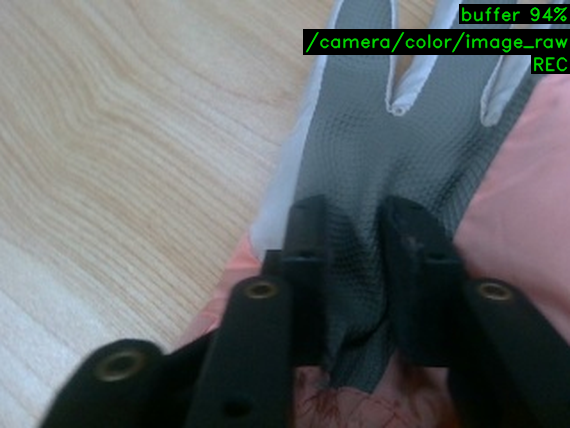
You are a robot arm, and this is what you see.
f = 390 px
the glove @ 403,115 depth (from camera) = 9.6 cm
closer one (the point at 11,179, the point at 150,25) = the point at 11,179
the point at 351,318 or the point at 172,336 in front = the point at 351,318
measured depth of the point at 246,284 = 7.3 cm
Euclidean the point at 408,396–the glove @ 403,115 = 6.8 cm
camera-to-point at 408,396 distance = 8.7 cm
